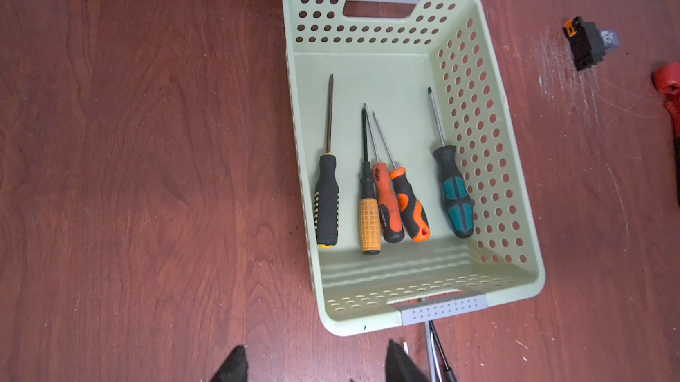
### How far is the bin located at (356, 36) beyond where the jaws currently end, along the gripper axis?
29.8 cm along the approach axis.

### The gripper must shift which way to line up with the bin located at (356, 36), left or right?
The answer is right.

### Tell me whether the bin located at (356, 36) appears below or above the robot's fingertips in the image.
In the image, the bin located at (356, 36) is above the robot's fingertips.

